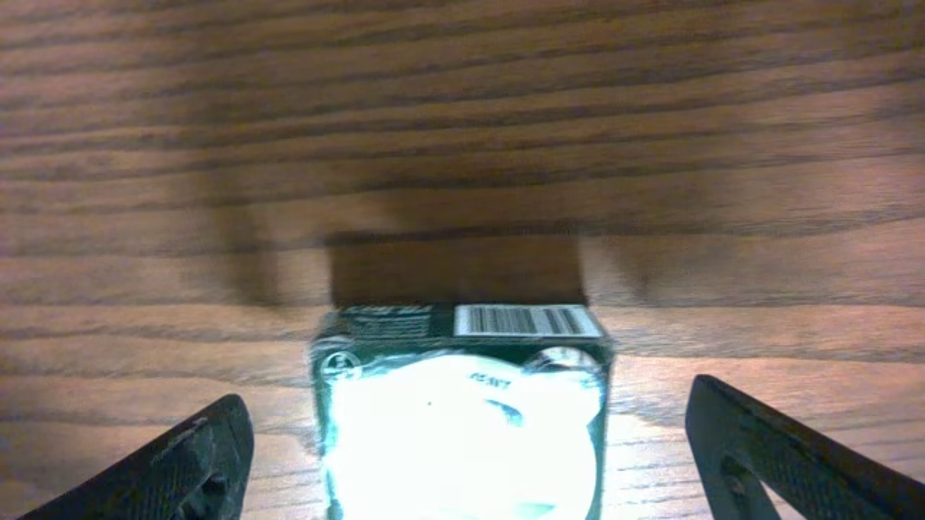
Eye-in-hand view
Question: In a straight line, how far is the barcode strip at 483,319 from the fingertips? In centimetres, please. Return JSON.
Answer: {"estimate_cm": 2.3}

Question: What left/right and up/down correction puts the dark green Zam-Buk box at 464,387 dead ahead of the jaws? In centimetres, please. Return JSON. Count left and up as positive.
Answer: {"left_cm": -0.1, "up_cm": 1.1}

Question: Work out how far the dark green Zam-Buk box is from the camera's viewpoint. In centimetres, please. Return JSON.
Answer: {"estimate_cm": 9.0}

